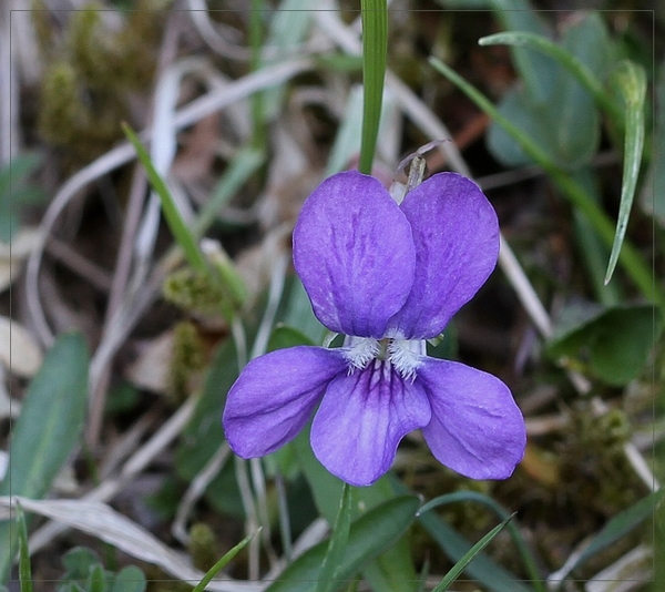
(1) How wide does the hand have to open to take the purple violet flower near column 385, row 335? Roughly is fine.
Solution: Looks like 2 cm.
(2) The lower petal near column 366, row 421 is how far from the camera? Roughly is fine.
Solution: Its depth is about 8 cm.
